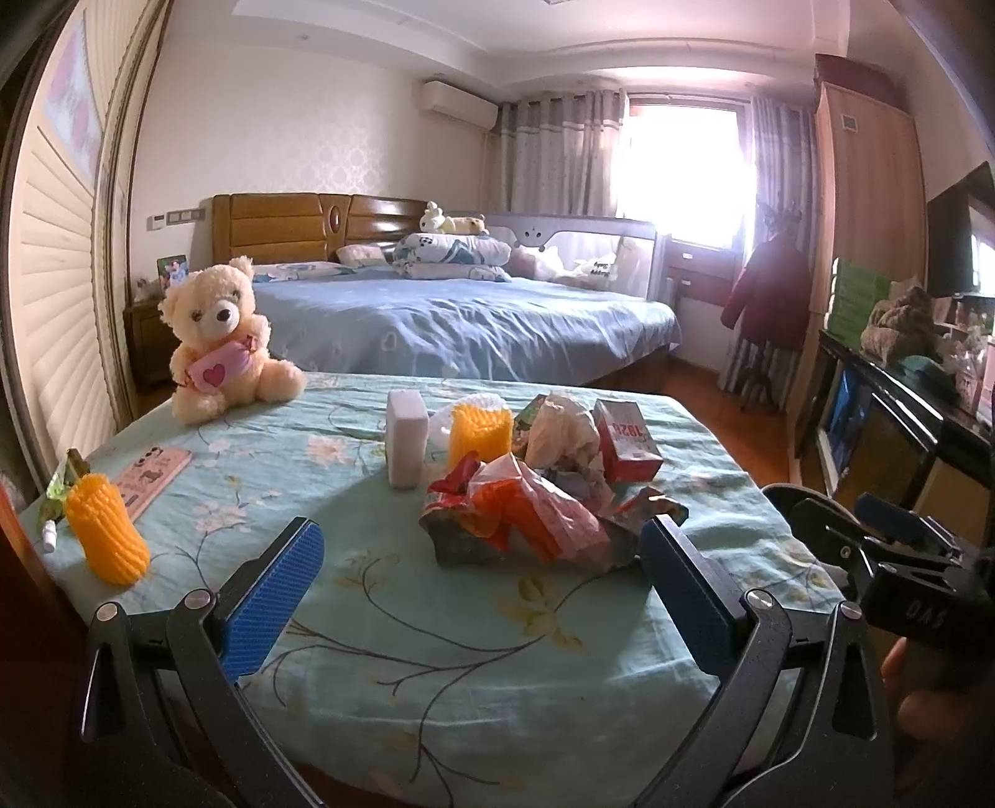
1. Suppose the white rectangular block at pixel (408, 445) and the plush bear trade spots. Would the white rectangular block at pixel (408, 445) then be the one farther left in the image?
yes
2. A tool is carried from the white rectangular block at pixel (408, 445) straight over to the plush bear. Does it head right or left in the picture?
left
